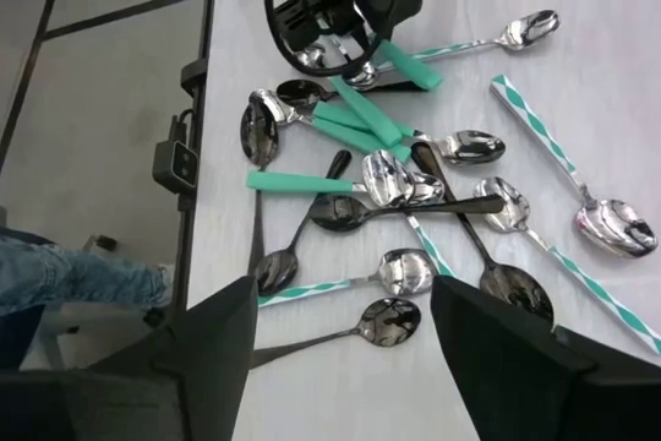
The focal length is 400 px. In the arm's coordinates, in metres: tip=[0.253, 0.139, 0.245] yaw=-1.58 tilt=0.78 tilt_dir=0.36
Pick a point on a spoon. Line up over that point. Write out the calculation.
Spoon: pixel (386, 326)
Spot straight below the gripper: (419, 344)
Gap right in the image ≈ -0.024 m
Gap up in the image ≈ 0.015 m
Image right, in the arm's axes = (cos(yaw), sin(yaw)) = (cos(-1.58), sin(-1.58)) = (-0.009, -1.000)
Image up, in the arm's axes = (-sin(yaw), cos(yaw)) = (1.000, -0.009)
Move = gap right × image right + gap up × image up = -0.024 × (-0.009, -1.000) + 0.015 × (1.000, -0.009) = (0.015, 0.024) m
Target = tip + move = (0.253, 0.139) + (0.015, 0.024) = (0.268, 0.163) m
Distance to move = √(0.015² + 0.024²) = 0.028 m
Lined up before moving (within 0.02 m)? 0.028 ≥ 0.02, so no
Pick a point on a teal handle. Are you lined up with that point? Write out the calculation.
Teal handle: pixel (383, 128)
Spot straight below the gripper: (419, 344)
Gap right in the image ≈ -0.013 m
Gap up in the image ≈ 0.201 m
Image right, in the arm's axes = (cos(yaw), sin(yaw)) = (cos(-1.58), sin(-1.58)) = (-0.009, -1.000)
Image up, in the arm's axes = (-sin(yaw), cos(yaw)) = (1.000, -0.009)
Move = gap right × image right + gap up × image up = -0.013 × (-0.009, -1.000) + 0.201 × (1.000, -0.009) = (0.201, 0.011) m
Target = tip + move = (0.253, 0.139) + (0.201, 0.011) = (0.454, 0.150) m
Distance to move = √(0.201² + 0.011²) = 0.201 m
Lined up (within 0.02 m)? 0.201 ≥ 0.02, so no
